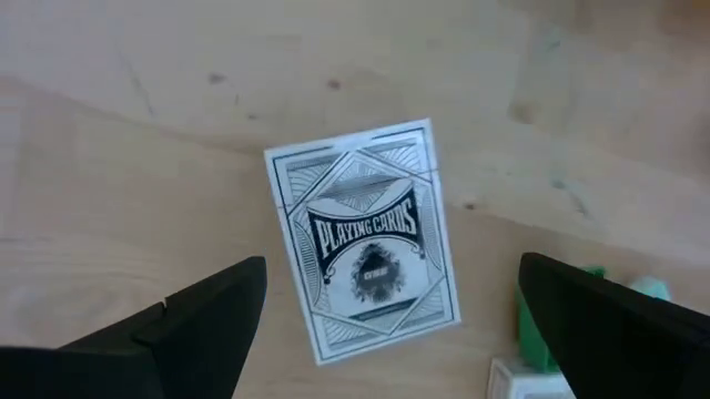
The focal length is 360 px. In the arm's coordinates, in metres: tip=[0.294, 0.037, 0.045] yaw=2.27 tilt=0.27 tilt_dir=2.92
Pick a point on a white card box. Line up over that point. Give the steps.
White card box: pixel (371, 238)
Where the gripper would land: (364, 235)
Error right in the picture ~ 0.002 m
Error up in the picture ~ -0.002 m
Picture right, in the arm's axes = (cos(yaw), sin(yaw)) = (cos(2.27), sin(2.27)) = (-0.644, 0.765)
Picture up, in the arm's axes = (-sin(yaw), cos(yaw)) = (-0.765, -0.644)
Move = error right * picture right + error up * picture up = 0.002 * (-0.644, 0.765) + (-0.002) * (-0.765, -0.644) = (0.000, 0.003) m
Target = tip + move = (0.294, 0.037) + (0.000, 0.003) = (0.294, 0.040) m
Length of the move = sqrt(0.000**2 + 0.003**2) = 0.003 m
Lined up before the move (within 0.02 m)? 0.003 < 0.02, so yes
